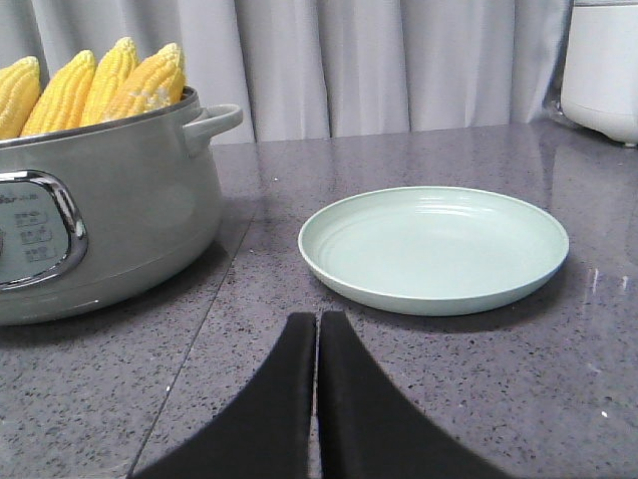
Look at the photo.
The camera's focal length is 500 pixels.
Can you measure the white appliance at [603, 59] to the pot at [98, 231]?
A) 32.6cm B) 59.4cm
B
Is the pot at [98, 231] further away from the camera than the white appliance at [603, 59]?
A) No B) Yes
A
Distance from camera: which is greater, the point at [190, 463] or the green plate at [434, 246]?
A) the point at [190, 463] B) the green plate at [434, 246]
B
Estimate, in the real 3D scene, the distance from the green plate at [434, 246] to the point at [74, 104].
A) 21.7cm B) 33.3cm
B
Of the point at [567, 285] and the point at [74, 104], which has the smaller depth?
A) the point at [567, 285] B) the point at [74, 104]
A
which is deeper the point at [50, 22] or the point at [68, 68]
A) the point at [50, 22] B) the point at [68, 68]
A
